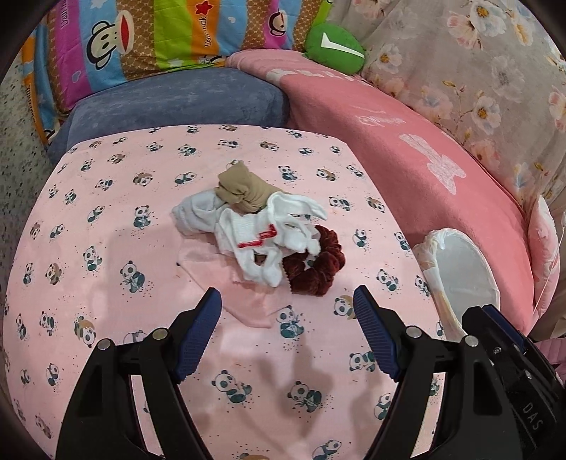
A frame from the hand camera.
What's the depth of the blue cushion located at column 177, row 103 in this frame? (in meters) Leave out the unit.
0.445

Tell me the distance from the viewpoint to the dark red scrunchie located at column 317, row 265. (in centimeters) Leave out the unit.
23.1

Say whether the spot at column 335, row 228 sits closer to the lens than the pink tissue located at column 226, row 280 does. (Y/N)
N

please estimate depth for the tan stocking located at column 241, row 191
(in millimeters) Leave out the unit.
219

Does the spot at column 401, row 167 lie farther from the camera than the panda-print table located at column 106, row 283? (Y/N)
Y

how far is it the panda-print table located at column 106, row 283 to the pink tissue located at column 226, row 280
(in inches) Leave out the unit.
5.6

